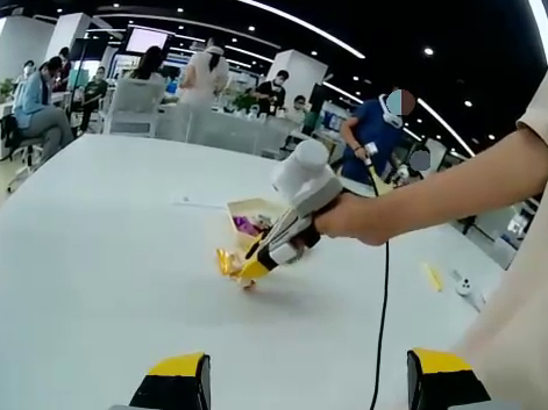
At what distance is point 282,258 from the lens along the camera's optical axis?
300 millimetres

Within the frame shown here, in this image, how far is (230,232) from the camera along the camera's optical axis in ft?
1.628

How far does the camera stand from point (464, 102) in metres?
3.353

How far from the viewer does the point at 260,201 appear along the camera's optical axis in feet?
2.029

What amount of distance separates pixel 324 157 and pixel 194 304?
0.821 feet

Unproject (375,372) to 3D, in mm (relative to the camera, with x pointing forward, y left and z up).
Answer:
(266, -138, -233)

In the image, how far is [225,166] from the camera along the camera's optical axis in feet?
2.910

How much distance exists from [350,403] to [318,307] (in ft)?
0.561

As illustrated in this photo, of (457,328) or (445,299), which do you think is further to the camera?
(445,299)

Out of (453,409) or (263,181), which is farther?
(263,181)

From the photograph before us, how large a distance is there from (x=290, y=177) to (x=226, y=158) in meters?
0.765

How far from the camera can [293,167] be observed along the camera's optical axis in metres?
0.276

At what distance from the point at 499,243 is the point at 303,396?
5.509 metres

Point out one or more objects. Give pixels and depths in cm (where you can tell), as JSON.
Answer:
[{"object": "container", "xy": [247, 207], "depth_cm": 58.7}, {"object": "black cable", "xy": [381, 338]}, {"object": "snacks", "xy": [226, 261], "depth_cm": 38.9}]

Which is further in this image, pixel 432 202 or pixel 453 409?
pixel 432 202

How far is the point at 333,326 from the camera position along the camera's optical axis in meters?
0.335

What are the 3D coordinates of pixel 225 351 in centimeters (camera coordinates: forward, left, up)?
(25.1, 6.3, -16.9)

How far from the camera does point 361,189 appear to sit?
1.306 meters
